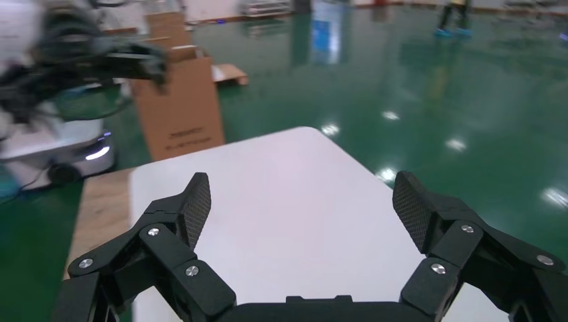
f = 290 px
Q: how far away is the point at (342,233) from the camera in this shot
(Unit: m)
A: 0.599 m
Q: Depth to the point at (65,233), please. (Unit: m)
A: 1.543 m
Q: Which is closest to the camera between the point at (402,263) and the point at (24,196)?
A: the point at (402,263)
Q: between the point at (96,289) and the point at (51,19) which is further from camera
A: the point at (51,19)
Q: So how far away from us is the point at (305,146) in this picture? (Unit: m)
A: 0.868 m
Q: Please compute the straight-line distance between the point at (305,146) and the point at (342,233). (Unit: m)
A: 0.337 m
